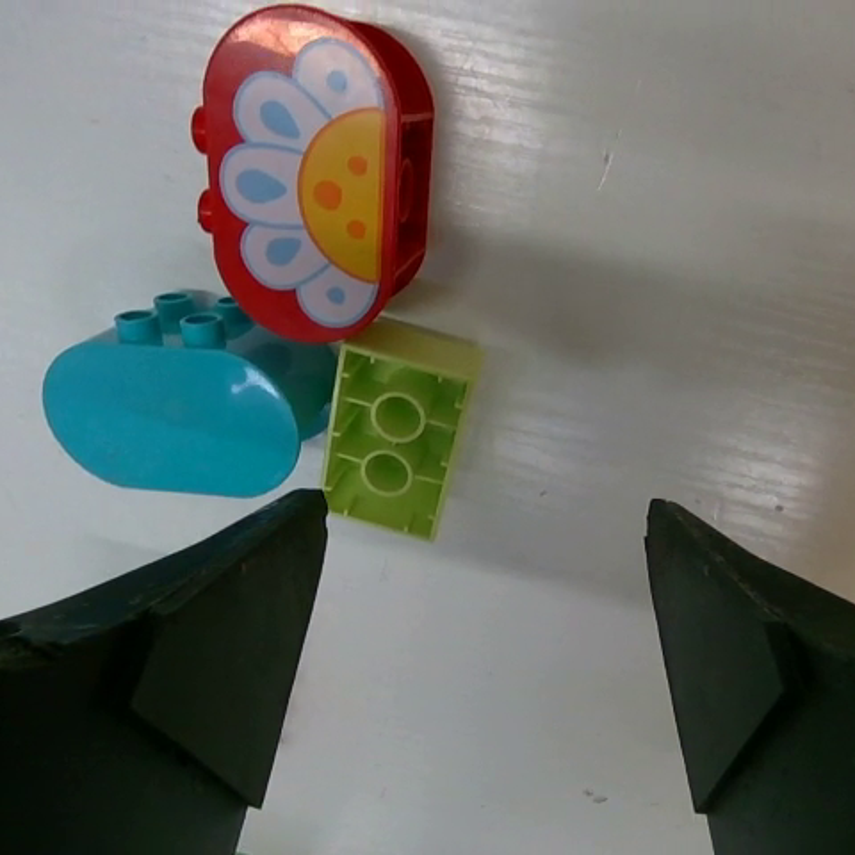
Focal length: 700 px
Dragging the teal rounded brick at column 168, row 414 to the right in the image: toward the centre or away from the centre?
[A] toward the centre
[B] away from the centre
[A] toward the centre
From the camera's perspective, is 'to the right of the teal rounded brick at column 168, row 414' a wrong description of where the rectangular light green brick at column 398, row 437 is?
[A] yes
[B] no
[B] no
